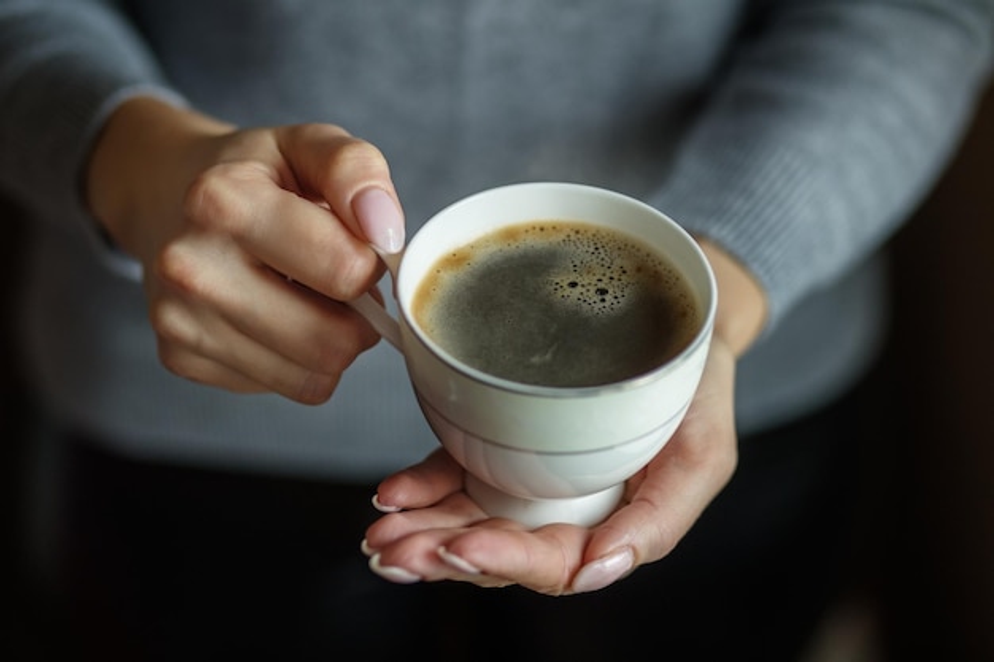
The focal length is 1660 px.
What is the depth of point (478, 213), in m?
0.506
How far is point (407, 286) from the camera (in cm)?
48.2
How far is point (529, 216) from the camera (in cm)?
50.9
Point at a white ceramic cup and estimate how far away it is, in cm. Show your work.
Pixel: (545, 421)
Edge pixels: (535, 183), (558, 519)
Apparent size = √((558 - 535)² + (519 - 183)²) = 337 px
Physical size ≈ 9.7 cm
Distance from the camera = focal length × physical size / apparent size = 1660 × 9.7 / 337 = 47.8 cm
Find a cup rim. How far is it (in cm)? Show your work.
Pixel: (591, 388)
Edge pixels: (416, 337), (715, 292)
Apparent size = √((715 - 416)² + (337 - 292)²) = 302 px
Physical size ≈ 8.2 cm
Distance from the camera = focal length × physical size / apparent size = 1660 × 8.2 / 302 = 45.1 cm
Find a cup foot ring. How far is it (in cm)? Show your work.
Pixel: (545, 507)
Edge pixels: (467, 492), (613, 510)
Apparent size = √((613 - 467)² + (510 - 492)²) = 147 px
Physical size ≈ 4.5 cm
Distance from the camera = focal length × physical size / apparent size = 1660 × 4.5 / 147 = 50.8 cm
